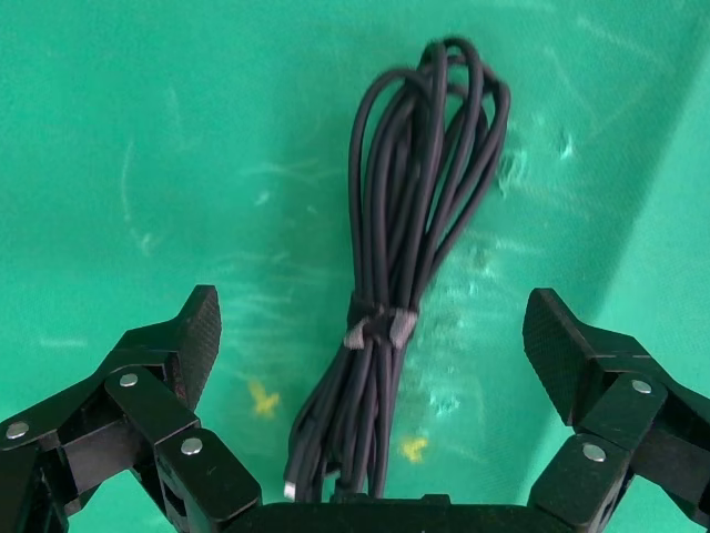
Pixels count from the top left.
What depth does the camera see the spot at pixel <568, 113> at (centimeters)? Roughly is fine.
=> 17cm.
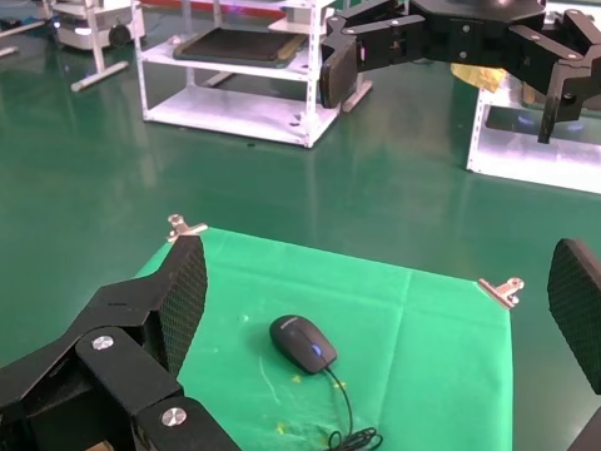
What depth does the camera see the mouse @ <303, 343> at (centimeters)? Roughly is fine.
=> 73cm.
